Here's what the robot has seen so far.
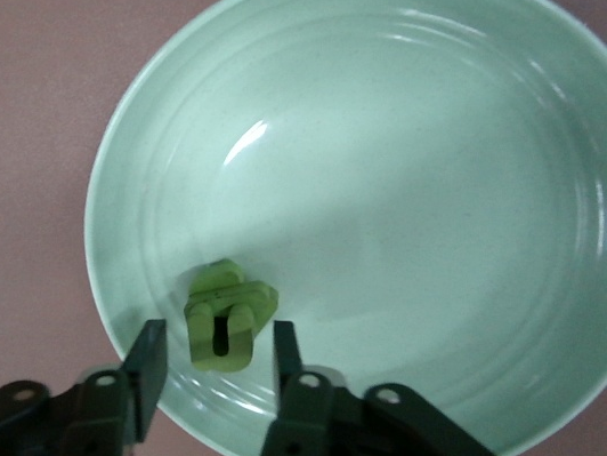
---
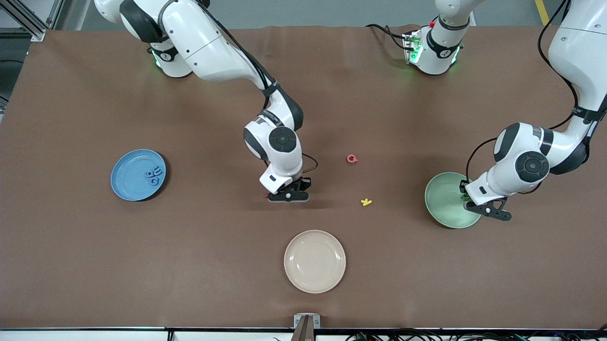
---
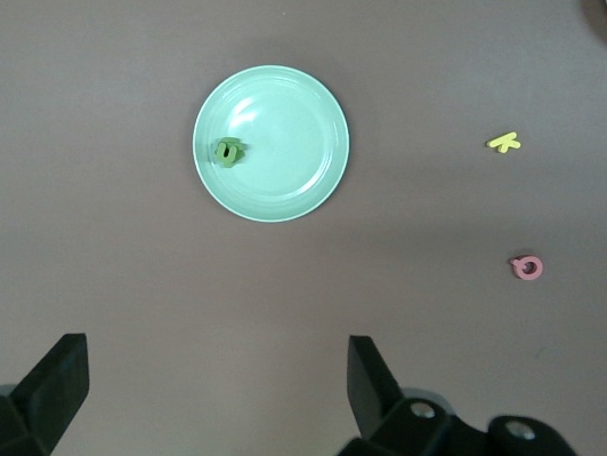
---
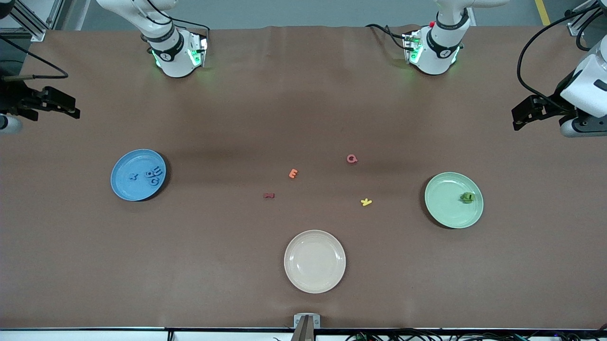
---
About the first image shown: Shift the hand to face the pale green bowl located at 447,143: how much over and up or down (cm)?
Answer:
8.6 to the right / 8.1 up
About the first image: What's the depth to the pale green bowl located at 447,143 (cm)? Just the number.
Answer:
16.4
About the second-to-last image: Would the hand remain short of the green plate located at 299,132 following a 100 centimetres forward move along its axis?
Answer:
no
